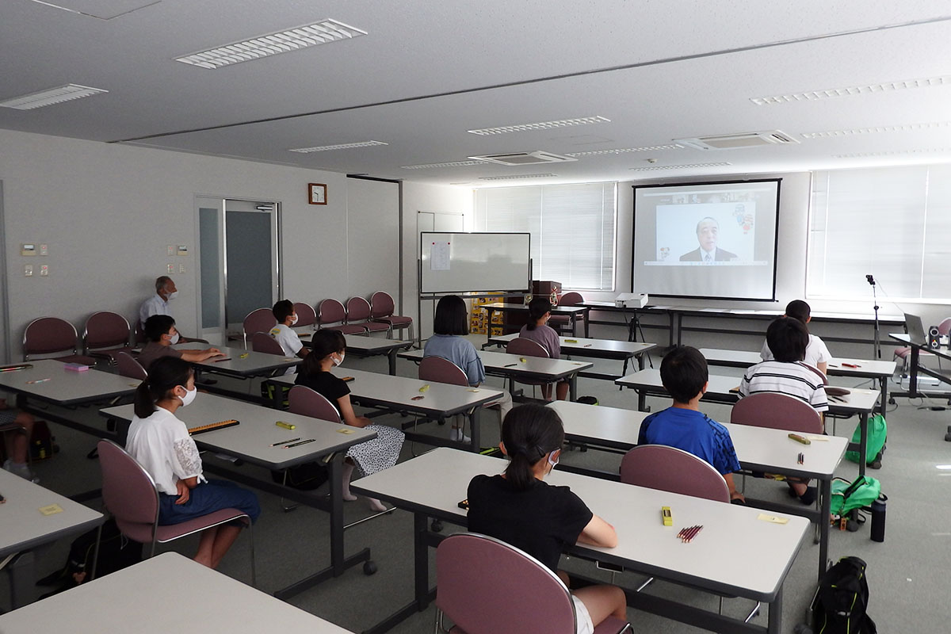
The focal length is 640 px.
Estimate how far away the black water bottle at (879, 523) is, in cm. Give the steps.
Endpoints: (878, 499), (877, 542)
Real size ≈ 24.7 cm
Apparent size = √((878 - 877)² + (542 - 499)²) = 43 px
Distance = focal length · real size / apparent size = 640 · 24.7 / 43 = 367.6 cm
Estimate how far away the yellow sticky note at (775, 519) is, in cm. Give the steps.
Endpoints: (757, 516), (788, 521)
Real size ≈ 10.8 cm
Apparent size = √((788 - 757)² + (521 - 516)²) = 31 px
Distance = focal length · real size / apparent size = 640 · 10.8 / 31 = 223.0 cm
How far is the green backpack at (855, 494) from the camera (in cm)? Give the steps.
Endpoints: (831, 493), (881, 493)
Real size ≈ 30.3 cm
Apparent size = 881 - 831 = 50 px
Distance = focal length · real size / apparent size = 640 · 30.3 / 50 = 387.8 cm
